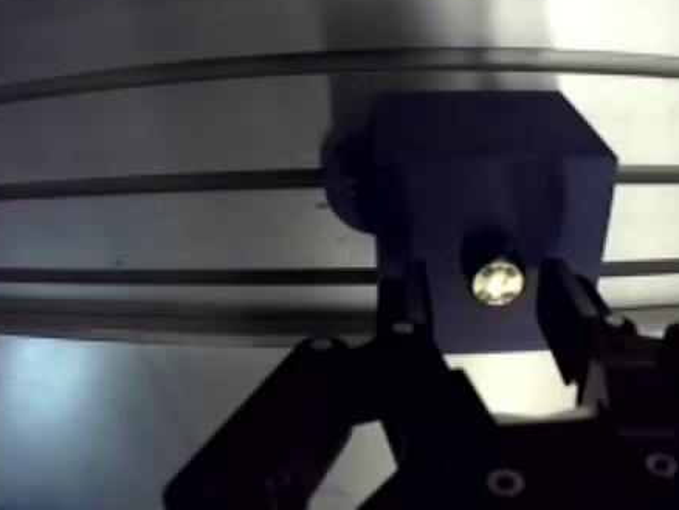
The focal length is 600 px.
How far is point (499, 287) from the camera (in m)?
0.18
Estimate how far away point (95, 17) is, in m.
0.21
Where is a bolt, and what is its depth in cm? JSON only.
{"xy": [496, 281], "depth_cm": 17.8}
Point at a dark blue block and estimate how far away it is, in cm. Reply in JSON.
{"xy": [493, 160], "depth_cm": 16.9}
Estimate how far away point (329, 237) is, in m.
0.26
